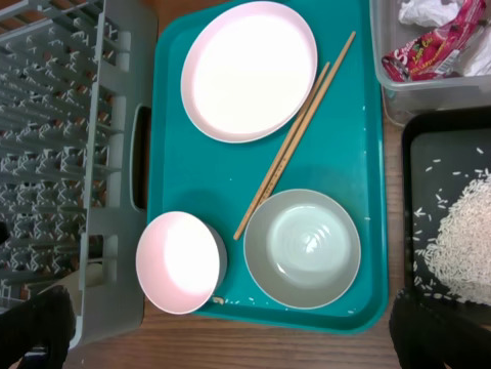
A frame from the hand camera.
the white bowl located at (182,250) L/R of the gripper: left
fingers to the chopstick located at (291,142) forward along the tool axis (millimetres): 315
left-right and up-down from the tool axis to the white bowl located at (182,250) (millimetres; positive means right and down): (-66, 195)
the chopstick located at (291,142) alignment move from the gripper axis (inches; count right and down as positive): (2.8, 2.0)
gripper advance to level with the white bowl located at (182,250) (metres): 0.294
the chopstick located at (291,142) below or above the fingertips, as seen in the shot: above
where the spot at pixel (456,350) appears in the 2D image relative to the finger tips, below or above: below
